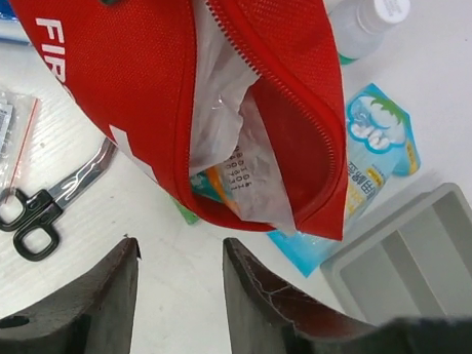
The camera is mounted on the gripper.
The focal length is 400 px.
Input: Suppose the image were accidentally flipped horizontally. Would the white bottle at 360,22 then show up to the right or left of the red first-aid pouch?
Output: left
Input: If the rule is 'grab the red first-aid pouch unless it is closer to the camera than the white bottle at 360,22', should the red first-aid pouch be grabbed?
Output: no
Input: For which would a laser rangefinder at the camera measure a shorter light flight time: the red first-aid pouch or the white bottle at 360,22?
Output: the red first-aid pouch
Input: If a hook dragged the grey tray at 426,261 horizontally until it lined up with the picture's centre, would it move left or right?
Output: left
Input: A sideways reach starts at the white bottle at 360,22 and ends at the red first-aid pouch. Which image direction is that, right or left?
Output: left
